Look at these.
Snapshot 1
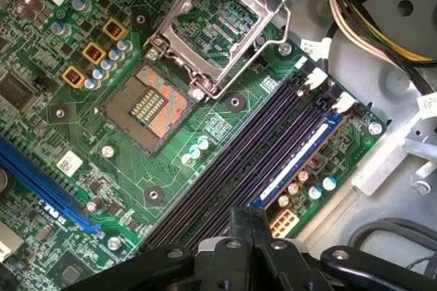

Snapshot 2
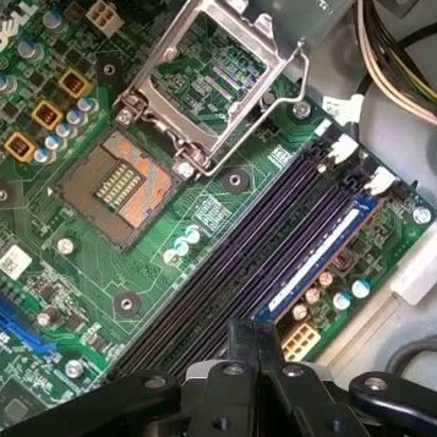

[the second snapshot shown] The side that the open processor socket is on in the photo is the left.
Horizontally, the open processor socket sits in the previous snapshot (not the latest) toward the left.
